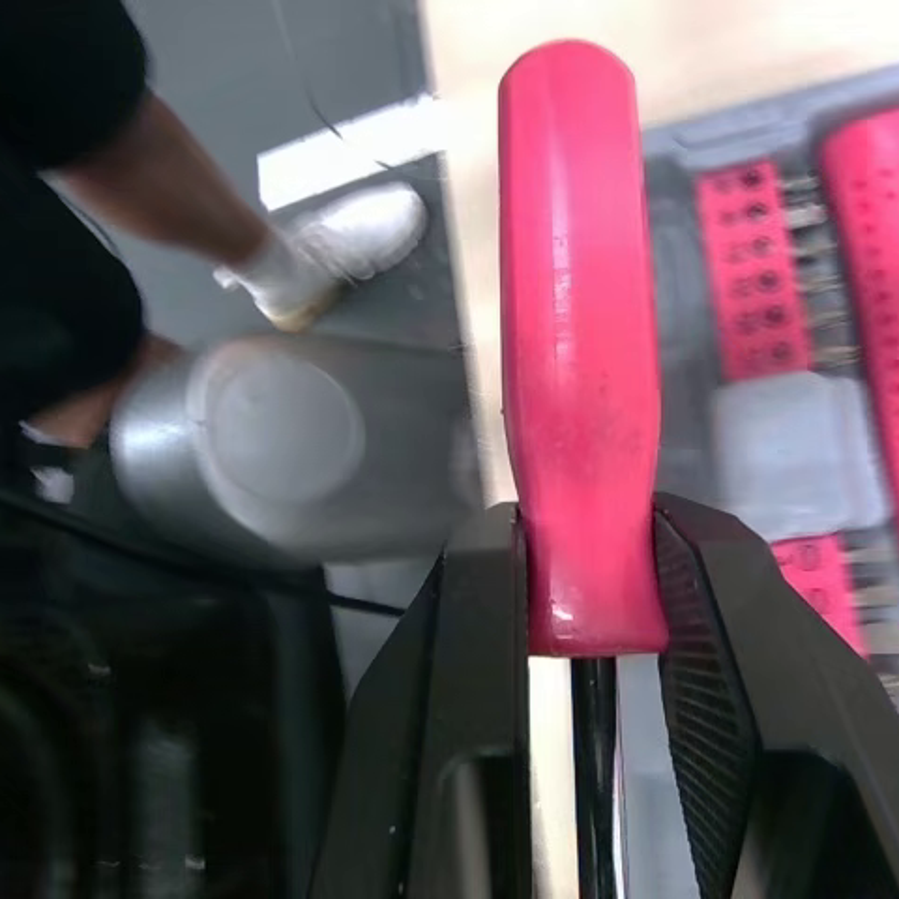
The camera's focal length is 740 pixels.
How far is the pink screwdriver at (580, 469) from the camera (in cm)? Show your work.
Physical span ≈ 1.7 cm
Endpoints: (516, 472), (654, 467)
Apparent span = √((654 − 516)² + (472 − 467)²) = 138 px
Distance from the camera = focal length × physical span ÷ apparent span = 740 × 1.7 ÷ 138 = 9.1 cm
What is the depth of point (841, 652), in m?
0.065
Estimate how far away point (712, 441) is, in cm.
14.9
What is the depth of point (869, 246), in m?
0.143
